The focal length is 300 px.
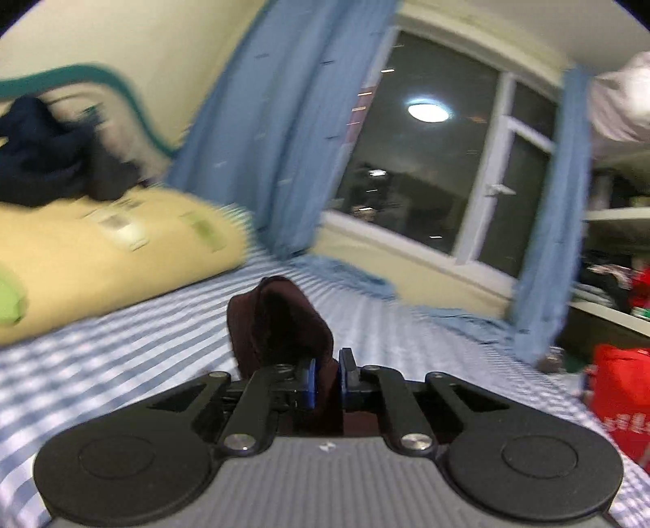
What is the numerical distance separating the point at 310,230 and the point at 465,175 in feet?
3.133

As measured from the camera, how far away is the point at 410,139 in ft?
5.067

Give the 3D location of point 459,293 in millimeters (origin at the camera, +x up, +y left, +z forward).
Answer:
(-56, -691, 1489)

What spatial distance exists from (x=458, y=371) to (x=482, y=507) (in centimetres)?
80.7

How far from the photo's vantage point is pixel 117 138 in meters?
0.955

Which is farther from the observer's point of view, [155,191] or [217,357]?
[155,191]

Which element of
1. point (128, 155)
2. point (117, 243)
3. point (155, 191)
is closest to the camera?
point (117, 243)

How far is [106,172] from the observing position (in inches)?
21.33

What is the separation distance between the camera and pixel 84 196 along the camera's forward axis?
0.516 metres

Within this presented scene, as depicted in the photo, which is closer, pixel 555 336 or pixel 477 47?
pixel 555 336

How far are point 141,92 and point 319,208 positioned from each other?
1057 mm

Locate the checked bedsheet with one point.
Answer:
(122,349)

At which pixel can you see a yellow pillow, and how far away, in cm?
(102, 252), 37.5 cm

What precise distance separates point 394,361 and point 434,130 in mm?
1442

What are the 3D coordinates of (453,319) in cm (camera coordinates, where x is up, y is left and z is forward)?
(-17.7, -60.6, 136.2)

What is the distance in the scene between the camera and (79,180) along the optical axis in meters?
0.480

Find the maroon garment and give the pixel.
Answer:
[280, 325]

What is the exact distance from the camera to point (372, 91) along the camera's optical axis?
1.508 metres

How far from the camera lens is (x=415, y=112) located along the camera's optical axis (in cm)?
151.6

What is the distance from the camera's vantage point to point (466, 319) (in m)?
1.362
